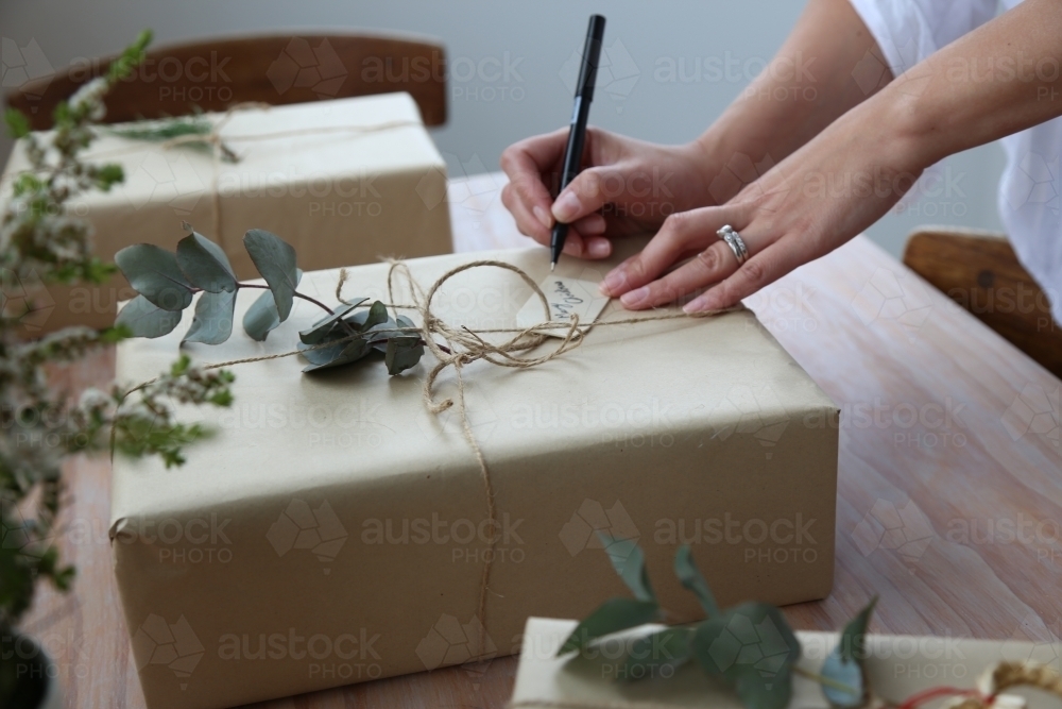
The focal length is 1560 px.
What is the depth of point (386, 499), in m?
0.650
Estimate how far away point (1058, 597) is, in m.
0.693
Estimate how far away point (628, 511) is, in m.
0.674
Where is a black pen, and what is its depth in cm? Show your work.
Location: (579, 123)
Edges: (551, 270), (598, 15)
Size in the image = √((598 - 551)² + (270 - 15)²) = 259 px
True size ≈ 14.9 cm
Depth = focal length · true size / size in the image = 1560 · 14.9 / 259 = 89.7 cm
